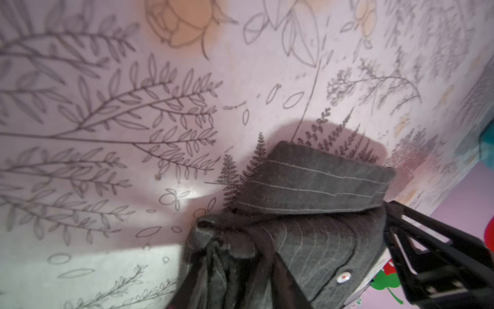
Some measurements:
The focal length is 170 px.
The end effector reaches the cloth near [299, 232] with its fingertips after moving 4cm to the right, 1cm up and 1cm forward.
